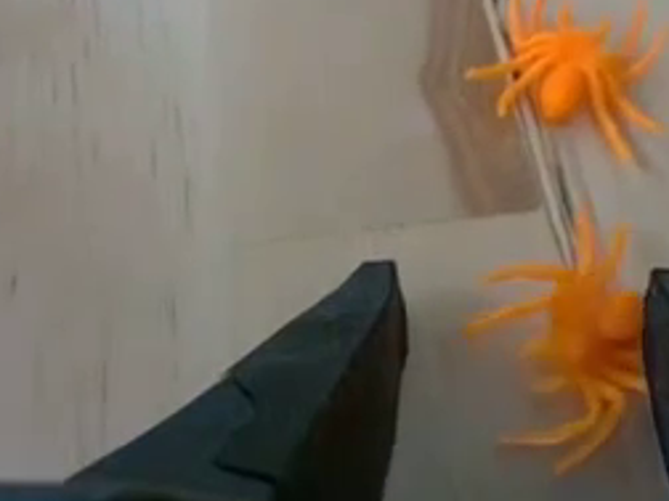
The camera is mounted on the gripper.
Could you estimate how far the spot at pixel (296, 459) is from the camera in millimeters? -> approximately 63 mm
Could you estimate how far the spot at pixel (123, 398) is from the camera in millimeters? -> approximately 117 mm
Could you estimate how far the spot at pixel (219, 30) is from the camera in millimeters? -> approximately 146 mm
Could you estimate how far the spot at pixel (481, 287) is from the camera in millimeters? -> approximately 124 mm
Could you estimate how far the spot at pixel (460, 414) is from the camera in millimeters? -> approximately 116 mm
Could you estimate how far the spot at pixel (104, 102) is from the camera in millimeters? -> approximately 140 mm
